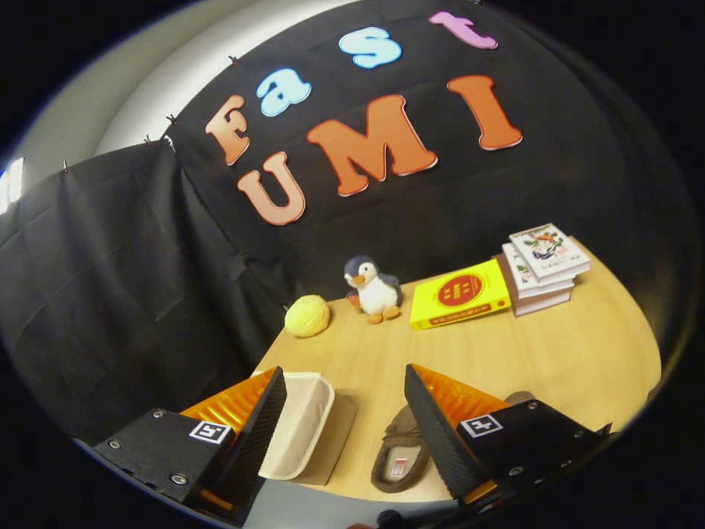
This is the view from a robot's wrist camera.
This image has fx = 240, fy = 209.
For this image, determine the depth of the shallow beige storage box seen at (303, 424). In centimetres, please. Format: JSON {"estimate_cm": 32.0}
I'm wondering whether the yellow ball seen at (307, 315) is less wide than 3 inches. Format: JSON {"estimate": false}
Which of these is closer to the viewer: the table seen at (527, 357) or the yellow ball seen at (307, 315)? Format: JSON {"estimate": "table"}
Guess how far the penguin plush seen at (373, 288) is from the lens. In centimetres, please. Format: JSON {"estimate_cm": 74.9}
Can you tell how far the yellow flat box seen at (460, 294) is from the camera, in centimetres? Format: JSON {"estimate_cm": 59.6}
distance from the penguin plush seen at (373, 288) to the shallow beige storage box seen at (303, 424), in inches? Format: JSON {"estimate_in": 20.0}
